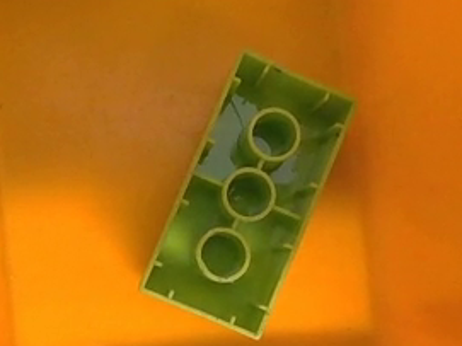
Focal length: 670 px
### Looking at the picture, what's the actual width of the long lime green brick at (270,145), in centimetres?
Around 3.1 centimetres, I'd say.

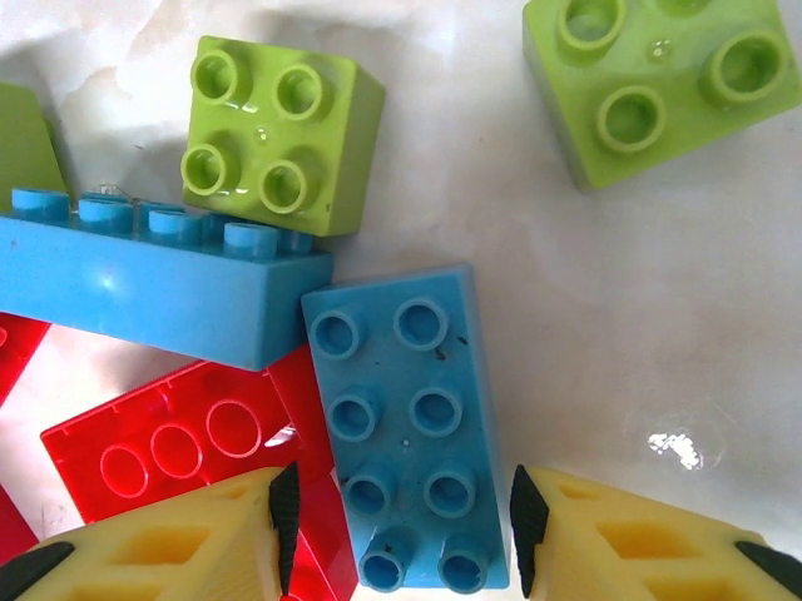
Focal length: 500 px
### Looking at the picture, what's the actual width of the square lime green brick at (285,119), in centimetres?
Around 3.5 centimetres, I'd say.

